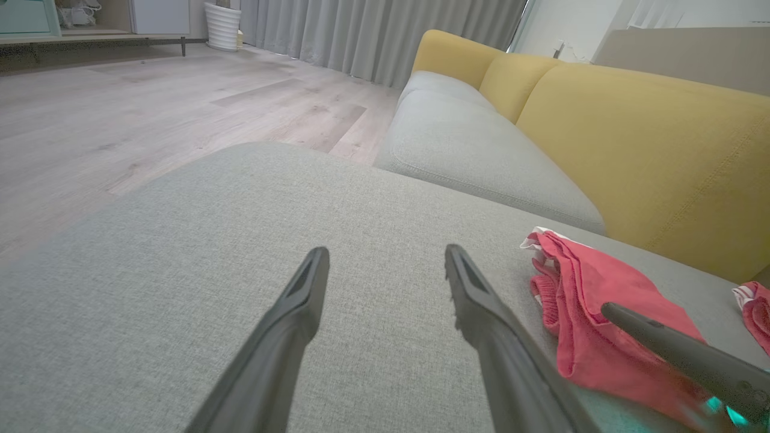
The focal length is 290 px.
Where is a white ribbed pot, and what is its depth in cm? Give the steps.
Location: (223, 17)
Edge pixels: (207, 25), (238, 29)
Size in the image = sqrt((238 - 207)**2 + (29 - 25)**2) = 31 px
Physical size ~ 27.7 cm
Distance = focal length * physical size / size in the image = 290 * 27.7 / 31 = 259.1 cm
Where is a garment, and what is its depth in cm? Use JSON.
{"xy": [584, 280], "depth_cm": 23.4}
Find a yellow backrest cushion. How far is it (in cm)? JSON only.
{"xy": [656, 139], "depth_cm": 66.2}
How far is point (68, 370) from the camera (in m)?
0.155
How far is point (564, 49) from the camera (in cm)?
192.3
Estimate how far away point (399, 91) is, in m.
3.481
